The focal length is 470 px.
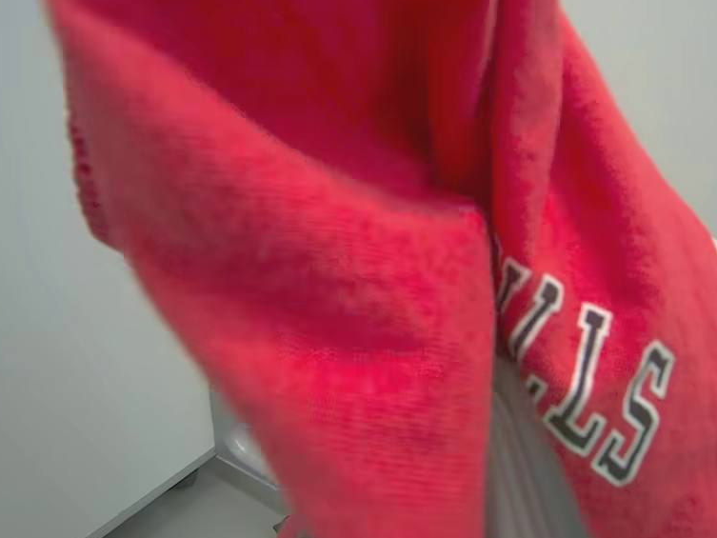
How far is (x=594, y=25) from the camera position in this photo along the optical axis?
1.457ft

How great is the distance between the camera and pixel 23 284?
1.681ft

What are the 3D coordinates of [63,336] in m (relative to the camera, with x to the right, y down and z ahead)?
(-0.321, 0.074, 0.560)

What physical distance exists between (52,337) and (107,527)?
29.5 centimetres

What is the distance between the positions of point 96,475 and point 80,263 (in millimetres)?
281

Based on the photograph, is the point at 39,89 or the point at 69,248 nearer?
the point at 39,89

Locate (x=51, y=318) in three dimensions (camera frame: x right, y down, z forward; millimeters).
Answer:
(-324, 52, 545)

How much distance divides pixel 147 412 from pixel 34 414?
0.143 meters

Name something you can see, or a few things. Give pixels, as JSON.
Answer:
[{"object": "cloth", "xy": [353, 286]}]

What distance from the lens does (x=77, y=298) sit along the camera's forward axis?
0.562 m

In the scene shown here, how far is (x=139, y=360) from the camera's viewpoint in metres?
0.647

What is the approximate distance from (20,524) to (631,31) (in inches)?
33.57

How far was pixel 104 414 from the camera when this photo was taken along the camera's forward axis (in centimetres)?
62.7

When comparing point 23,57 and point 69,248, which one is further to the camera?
point 69,248

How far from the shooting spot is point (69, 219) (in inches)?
20.87

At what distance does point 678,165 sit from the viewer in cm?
44.3

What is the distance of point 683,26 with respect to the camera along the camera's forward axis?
40.2cm
